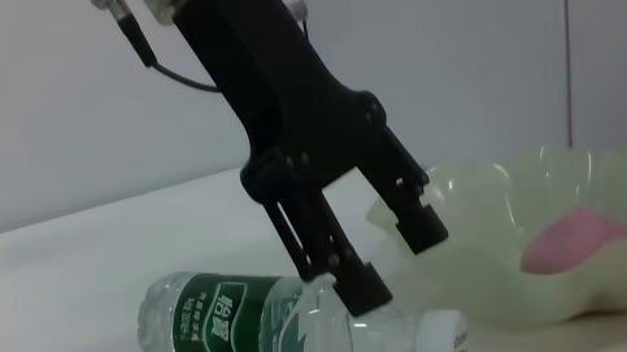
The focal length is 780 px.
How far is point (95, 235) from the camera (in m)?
0.761
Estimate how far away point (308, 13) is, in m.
0.920
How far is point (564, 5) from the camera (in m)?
0.577
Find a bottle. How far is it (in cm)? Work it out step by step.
Location: (271, 331)
Edge pixels: (138, 328), (467, 341)
Apparent size = sqrt((467 - 138)**2 + (341 - 328)**2) = 329 px
Real size ~ 18.1 cm
Depth = focal length * real size / apparent size = 780 * 18.1 / 329 = 42.9 cm
